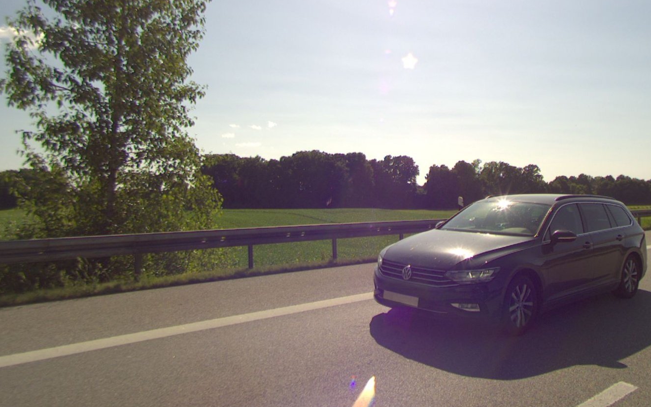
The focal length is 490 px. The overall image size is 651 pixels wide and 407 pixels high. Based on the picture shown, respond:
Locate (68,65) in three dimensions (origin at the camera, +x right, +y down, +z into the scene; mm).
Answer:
(-4954, -2587, 9945)

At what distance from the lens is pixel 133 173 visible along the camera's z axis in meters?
11.0

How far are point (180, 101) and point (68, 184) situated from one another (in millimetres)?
3269

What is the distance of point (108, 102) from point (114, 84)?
127 centimetres

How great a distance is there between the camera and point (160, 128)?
1175cm

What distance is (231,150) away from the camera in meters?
12.6

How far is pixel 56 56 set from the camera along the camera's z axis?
33.2 ft

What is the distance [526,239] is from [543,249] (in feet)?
0.68

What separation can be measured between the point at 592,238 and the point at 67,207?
10.4 meters

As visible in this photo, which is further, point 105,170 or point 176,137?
point 176,137

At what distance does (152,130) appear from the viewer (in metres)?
12.4

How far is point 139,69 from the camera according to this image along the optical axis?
10.4 meters

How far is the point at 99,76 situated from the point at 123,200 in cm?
270

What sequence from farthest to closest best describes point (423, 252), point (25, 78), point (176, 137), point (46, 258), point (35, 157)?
point (176, 137) > point (35, 157) > point (25, 78) > point (46, 258) > point (423, 252)

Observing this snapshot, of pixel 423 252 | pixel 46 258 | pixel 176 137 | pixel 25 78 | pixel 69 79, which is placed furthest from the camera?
pixel 176 137

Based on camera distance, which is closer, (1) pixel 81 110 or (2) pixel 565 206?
(2) pixel 565 206

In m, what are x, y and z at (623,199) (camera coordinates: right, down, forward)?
(4.47, -0.05, 6.95)

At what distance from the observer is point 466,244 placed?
18.1ft

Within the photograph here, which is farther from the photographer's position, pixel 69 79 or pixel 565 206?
pixel 69 79

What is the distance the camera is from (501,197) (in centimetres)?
699

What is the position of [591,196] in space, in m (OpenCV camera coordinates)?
(3.55, -0.08, 6.23)

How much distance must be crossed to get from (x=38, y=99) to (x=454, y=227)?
8945 mm

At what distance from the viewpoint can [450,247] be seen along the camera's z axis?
5.64 meters
